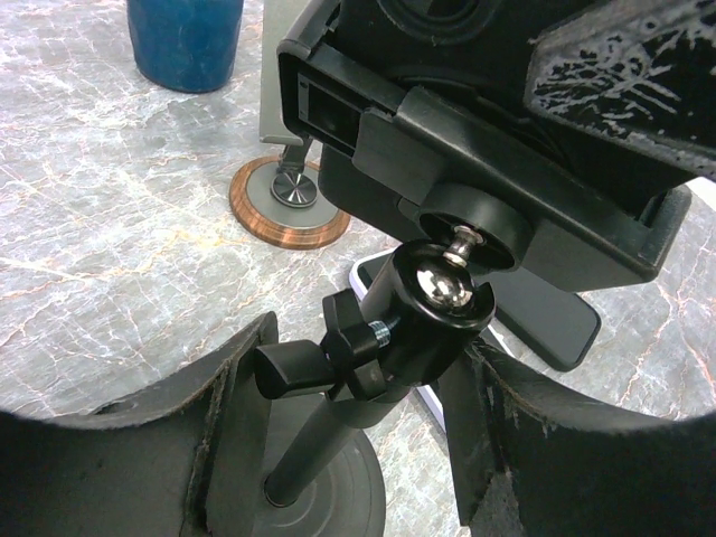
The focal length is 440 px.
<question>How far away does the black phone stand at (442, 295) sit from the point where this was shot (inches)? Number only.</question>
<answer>3.7</answer>
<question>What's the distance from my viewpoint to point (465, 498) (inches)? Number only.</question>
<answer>4.3</answer>
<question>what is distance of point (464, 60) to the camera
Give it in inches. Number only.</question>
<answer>3.2</answer>
